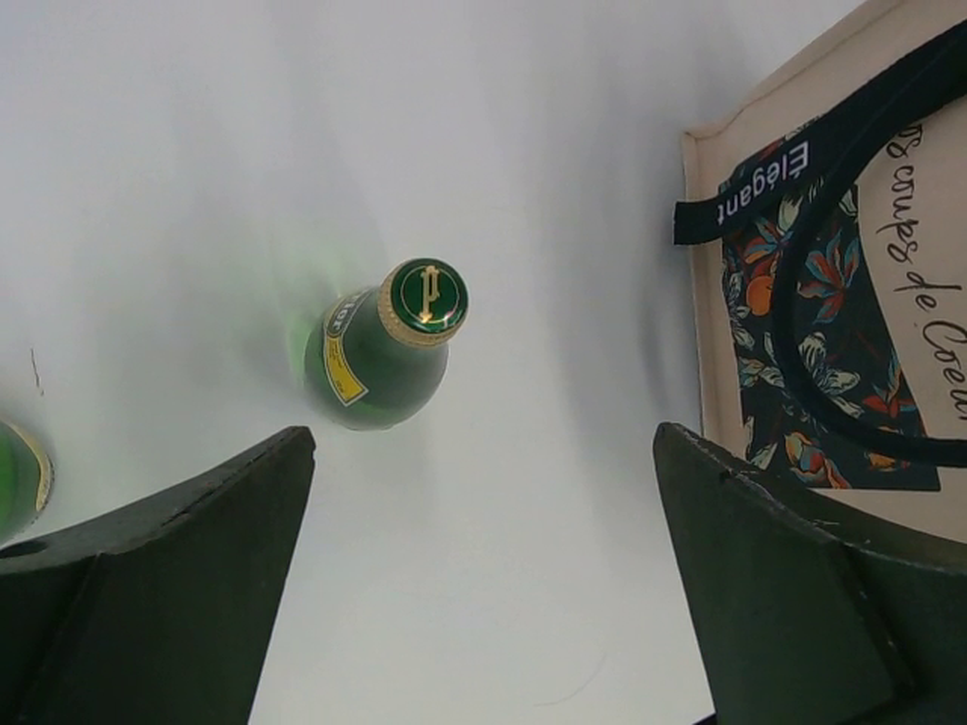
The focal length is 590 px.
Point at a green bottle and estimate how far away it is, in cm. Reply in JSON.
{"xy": [24, 464], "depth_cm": 25.9}
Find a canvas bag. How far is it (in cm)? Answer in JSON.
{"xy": [821, 219], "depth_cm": 31.5}
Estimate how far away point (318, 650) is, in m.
0.330
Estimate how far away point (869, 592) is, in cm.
6.7
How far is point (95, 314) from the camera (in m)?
0.320
